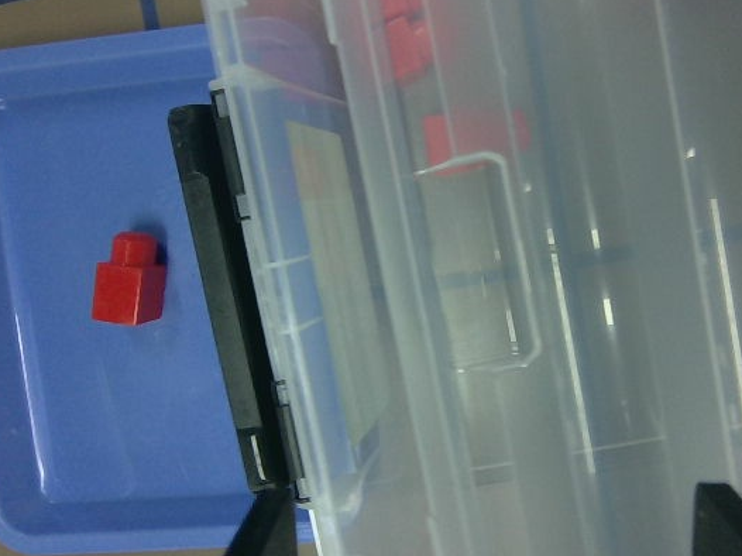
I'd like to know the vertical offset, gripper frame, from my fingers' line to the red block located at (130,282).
1.8 cm up.
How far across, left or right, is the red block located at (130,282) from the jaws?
20.9 cm left.
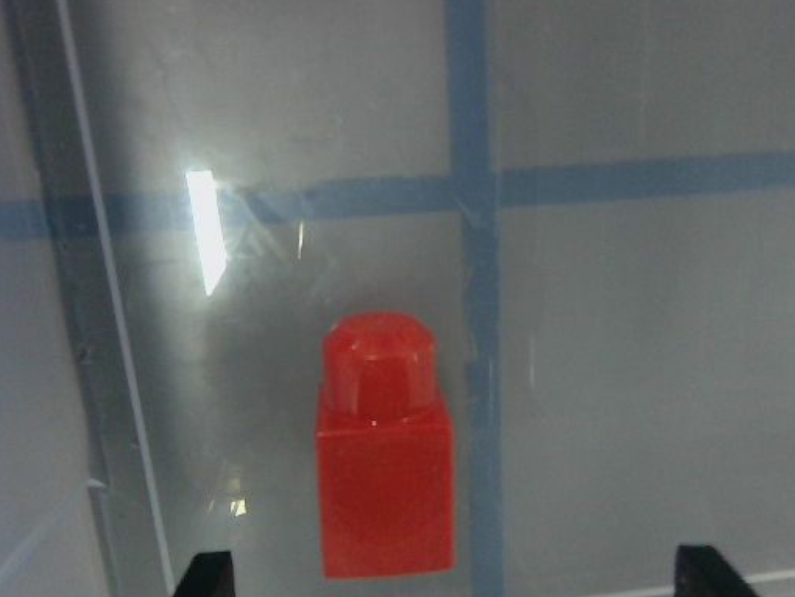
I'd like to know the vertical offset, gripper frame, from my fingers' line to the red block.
3.0 cm up.
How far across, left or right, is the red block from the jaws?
1.5 cm left.
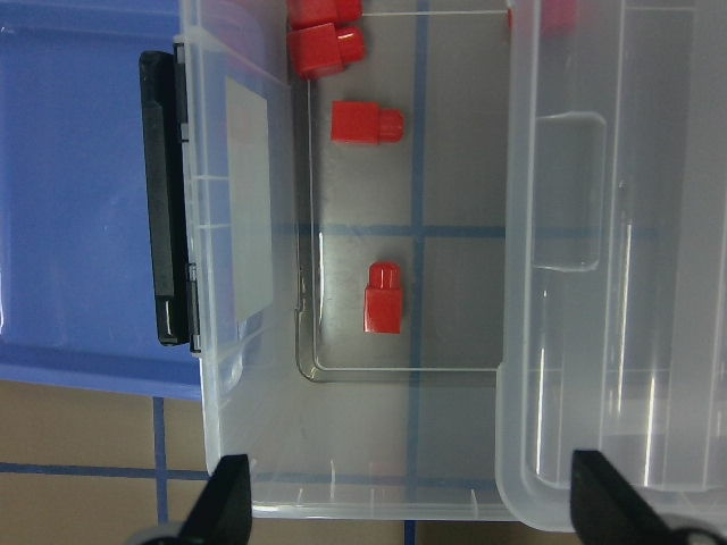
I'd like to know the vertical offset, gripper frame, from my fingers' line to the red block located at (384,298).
0.8 cm up.
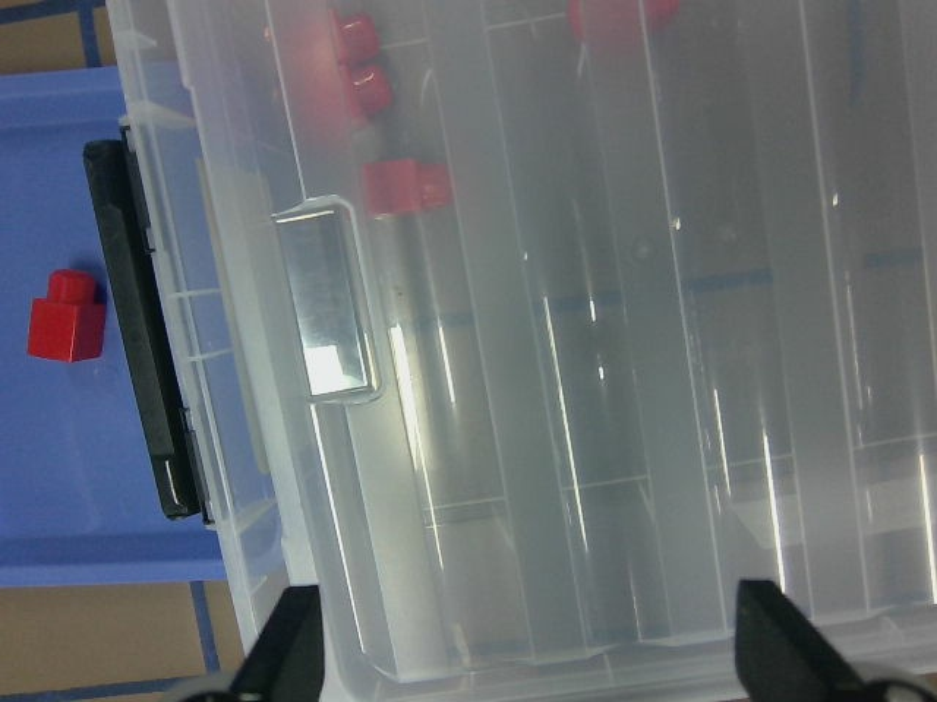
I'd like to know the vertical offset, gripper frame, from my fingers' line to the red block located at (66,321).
4.7 cm up.
